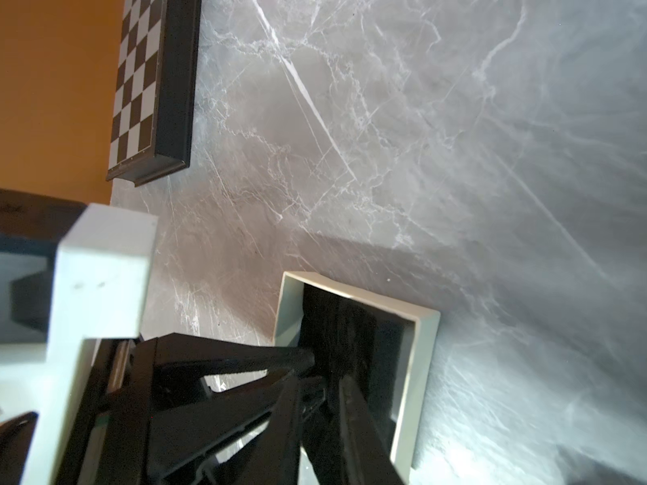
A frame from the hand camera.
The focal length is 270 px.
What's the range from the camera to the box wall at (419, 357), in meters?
0.126 m
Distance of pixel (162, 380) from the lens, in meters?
0.127 m
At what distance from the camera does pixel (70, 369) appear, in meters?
0.074 m
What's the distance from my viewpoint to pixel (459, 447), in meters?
0.134 m
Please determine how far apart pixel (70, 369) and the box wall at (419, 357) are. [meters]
0.125 m
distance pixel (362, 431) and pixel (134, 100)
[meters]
0.418 m
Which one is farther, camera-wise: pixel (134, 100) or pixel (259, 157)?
pixel (134, 100)
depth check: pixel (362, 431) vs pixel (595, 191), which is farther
pixel (595, 191)
